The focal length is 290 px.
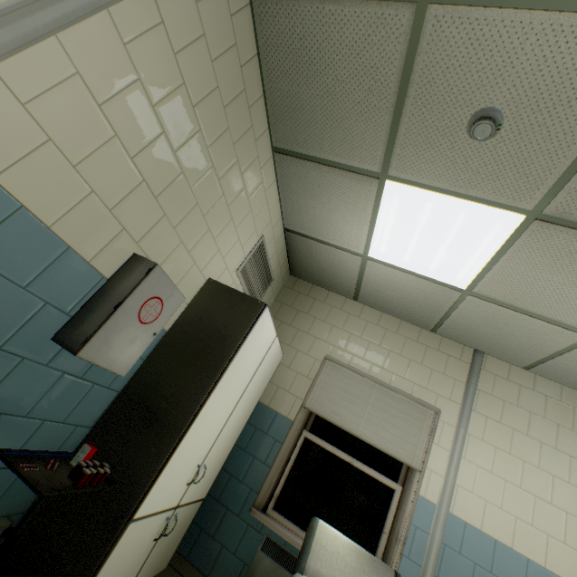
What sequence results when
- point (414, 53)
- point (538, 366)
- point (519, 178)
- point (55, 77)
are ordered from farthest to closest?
point (538, 366) → point (519, 178) → point (414, 53) → point (55, 77)

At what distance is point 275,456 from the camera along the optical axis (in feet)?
9.97

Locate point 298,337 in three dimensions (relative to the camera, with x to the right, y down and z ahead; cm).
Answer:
(13, 63, 372)

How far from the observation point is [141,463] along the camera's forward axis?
5.65 ft

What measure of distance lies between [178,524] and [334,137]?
3.21 m

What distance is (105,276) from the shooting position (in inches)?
61.5

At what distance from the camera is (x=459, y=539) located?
2.60m

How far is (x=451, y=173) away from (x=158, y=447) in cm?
256

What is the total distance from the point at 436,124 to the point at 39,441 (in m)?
2.90

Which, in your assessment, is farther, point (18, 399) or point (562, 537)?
point (562, 537)

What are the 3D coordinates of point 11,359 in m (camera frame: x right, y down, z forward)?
(-1.24, 0.32, 1.30)

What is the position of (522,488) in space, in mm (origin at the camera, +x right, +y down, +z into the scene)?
(2209, 1893, 2746)

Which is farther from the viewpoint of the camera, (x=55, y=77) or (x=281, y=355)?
(x=281, y=355)

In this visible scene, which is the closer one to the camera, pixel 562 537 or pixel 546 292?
pixel 546 292

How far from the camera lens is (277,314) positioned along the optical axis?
3912 millimetres

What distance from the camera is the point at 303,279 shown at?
411cm

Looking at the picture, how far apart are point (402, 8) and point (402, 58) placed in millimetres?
206

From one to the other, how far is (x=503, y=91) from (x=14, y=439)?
120 inches

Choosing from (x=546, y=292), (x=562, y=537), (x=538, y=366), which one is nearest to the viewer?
(x=546, y=292)

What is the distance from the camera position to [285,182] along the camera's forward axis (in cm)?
276

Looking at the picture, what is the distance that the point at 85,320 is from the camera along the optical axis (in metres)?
1.46

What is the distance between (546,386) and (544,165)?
107 inches

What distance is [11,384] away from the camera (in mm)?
1337
